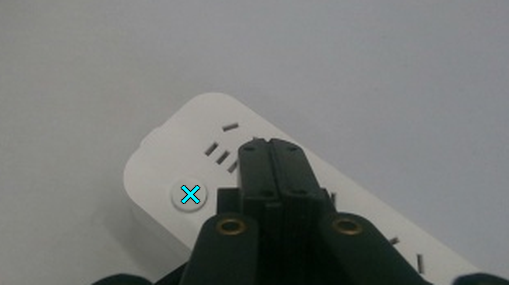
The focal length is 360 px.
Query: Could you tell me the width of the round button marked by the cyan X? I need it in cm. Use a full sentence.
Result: A grasp on the round button marked by the cyan X requires a jaw opening of about 1.4 centimetres.
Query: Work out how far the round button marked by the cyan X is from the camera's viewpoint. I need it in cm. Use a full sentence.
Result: The z-distance from the camera to the round button marked by the cyan X is 14.6 centimetres.
